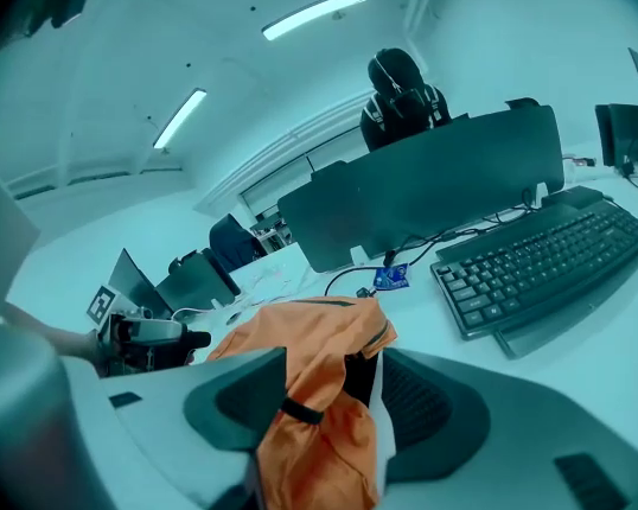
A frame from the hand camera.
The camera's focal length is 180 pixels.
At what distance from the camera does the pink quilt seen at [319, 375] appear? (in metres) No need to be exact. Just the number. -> not in view
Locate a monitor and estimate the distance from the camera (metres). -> [425, 196], 0.36 metres
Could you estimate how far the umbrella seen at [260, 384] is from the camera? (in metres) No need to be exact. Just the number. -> not in this picture
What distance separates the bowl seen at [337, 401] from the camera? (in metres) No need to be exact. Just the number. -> not in this picture
